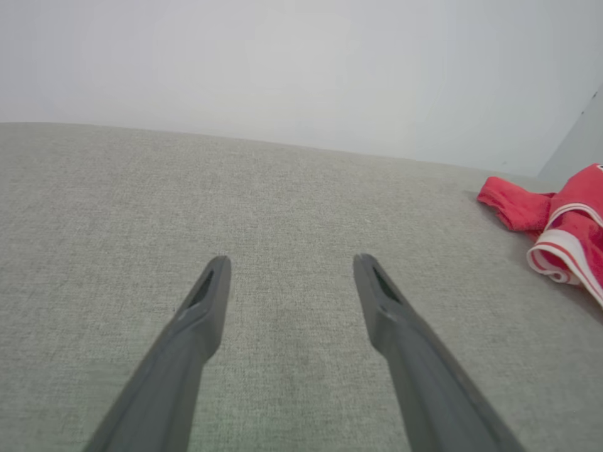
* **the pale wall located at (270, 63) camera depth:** 18 inches
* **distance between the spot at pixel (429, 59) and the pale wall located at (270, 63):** 10 inches
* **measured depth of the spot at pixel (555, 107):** 23 inches
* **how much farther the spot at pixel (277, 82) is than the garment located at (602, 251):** 10 inches
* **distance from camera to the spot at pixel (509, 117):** 23 inches
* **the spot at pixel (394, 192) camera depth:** 12 inches
